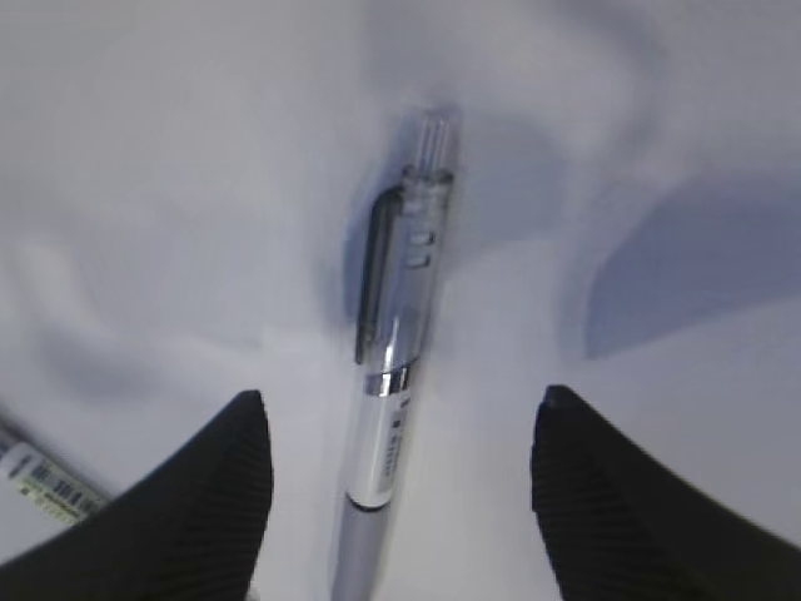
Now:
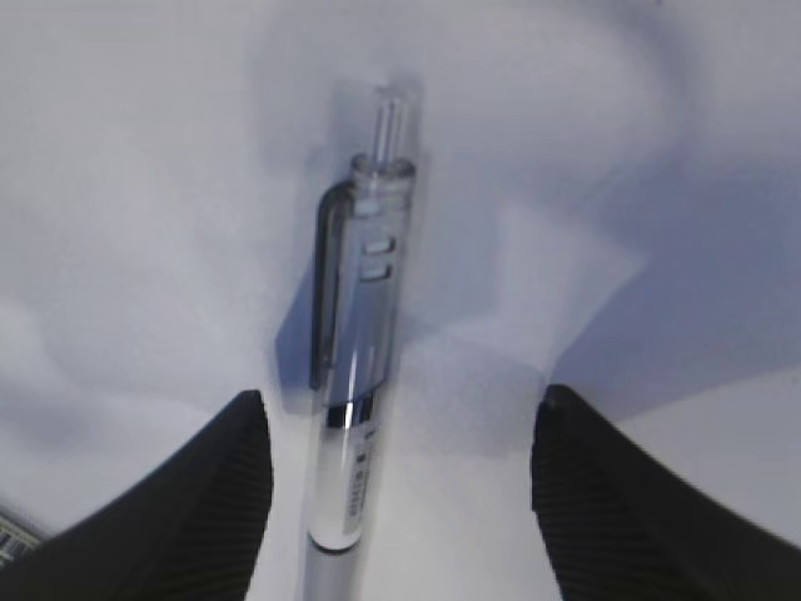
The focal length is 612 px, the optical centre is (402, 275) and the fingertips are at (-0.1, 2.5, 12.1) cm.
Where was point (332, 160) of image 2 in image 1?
[385, 169]
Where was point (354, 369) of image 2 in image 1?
[394, 343]
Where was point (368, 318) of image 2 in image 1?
[408, 300]
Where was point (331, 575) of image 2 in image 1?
[364, 532]
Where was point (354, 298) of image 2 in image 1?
[398, 282]
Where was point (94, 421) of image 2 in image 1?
[156, 381]
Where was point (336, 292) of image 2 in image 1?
[382, 278]
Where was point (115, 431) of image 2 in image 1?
[174, 392]
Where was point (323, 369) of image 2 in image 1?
[366, 348]
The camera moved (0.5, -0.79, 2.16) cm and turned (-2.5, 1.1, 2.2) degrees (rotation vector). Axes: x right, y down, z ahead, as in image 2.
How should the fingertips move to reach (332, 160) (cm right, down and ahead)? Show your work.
Same point in image 1: (385, 169)
Lens distortion: small
Without the rotation = (385, 169) rotated by (2.5, -1.1, -2.2) degrees = (368, 142)
Shift in x = 368 - 332 = 36 px
Pixels from centre = 368 - 402 = -34 px
Depth = (focal length * move right - pixels from centre * move ahead) / shift = (612 * 0.5 - (-34) * 2.16) / 36 = (306 - (-73.44)) / 36 = 379.44 / 36 = 10.5 cm
Right of the camera = (x - centre x) * depth / focal length = (332 - 402) * 10.5 / 612 = -1.2 cm
Down from the camera = (y - centre y) * depth / focal length = (160 - 275) * 10.5 / 612 = -2.0 cm
From the fingertips = (right, down, depth) - fingertips = (-1.2, -2.0, 10.5) - (-0.1, 2.5, 12.1) = (-1.1, -4.5, -1.6) cm
Would the fingertips close on that exact spot? no
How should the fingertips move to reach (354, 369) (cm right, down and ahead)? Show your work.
Same point in image 1: (394, 343)
Lens distortion: small
Without the rotation = (394, 343) rotated by (2.5, -1.1, -2.2) degrees = (384, 317)
Shift in y = 317 - 369 = -52 px
Pixels from centre = 317 - 275 = 42 px
Depth = (focal length * move down - pixels from centre * move ahead) / shift = (612 * (-0.79) - 42 * 2.16) / (-52) = (-483.48 - 90.72) / (-52) = -574.2 / (-52) = 11.0 cm
Right of the camera = (x - centre x) * depth / focal length = (354 - 402) * 11.0 / 612 = -0.9 cm
Down from the camera = (y - centre y) * depth / focal length = (369 - 275) * 11.0 / 612 = 1.7 cm
From the fingertips = (right, down, depth) - fingertips = (-0.9, 1.7, 11.0) - (-0.1, 2.5, 12.1) = (-0.8, -0.8, -1.1) cm
Would the fingertips close on that exact spot? maybe
